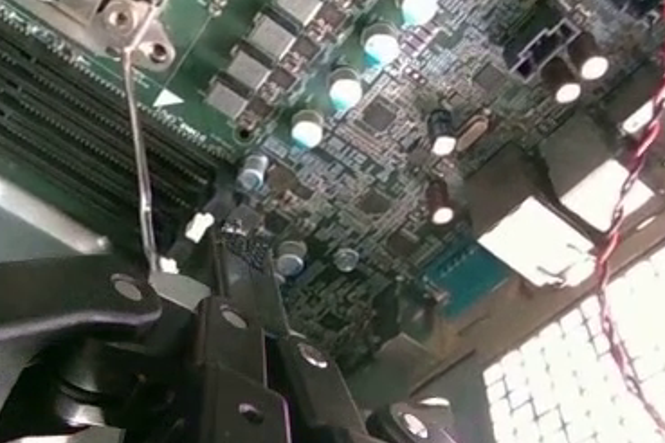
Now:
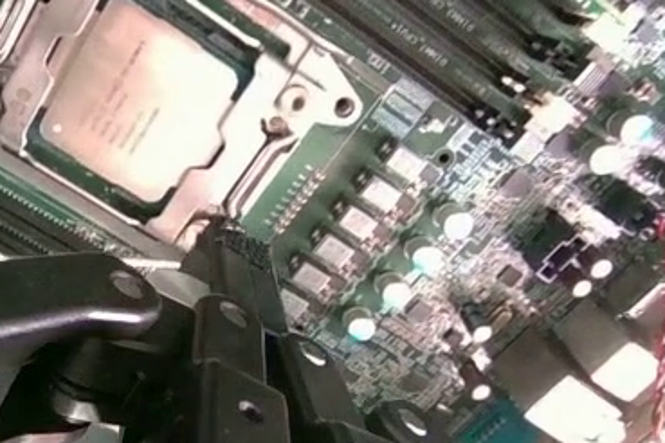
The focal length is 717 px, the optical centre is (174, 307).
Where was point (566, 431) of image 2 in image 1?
[529, 265]
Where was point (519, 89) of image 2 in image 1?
out of view
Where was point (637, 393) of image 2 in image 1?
[613, 222]
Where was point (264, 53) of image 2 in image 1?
out of view
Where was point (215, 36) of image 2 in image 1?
out of view
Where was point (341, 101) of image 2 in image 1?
out of view
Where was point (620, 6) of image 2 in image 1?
out of view
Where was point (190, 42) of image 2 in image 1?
out of view
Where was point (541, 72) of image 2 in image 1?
out of view
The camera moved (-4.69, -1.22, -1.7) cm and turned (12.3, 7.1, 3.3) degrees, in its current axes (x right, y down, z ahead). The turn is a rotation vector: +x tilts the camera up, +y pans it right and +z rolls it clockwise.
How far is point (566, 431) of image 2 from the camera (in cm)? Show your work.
Match in image 1: (529, 265)
Lens distortion: small
Corrected for the turn = (529, 265) rotated by (-12.3, -7.1, -3.3) degrees = (428, 401)
Parallax in x = 428 − 566 = -138 px
Pixels from centre = 428 − 174 = 254 px
Depth = (focal length × move right − pixels from centre × move ahead) / parallax = (717 × (-4.69) − 254 × (-1.7)) / (-138) = (-3362.73 − (-431.8)) / (-138) = -2930.93 / (-138) = 21.2 cm
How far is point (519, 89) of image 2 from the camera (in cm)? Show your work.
Match in image 1: out of view, so can't triangulate
Depth ≈ 18.0 cm
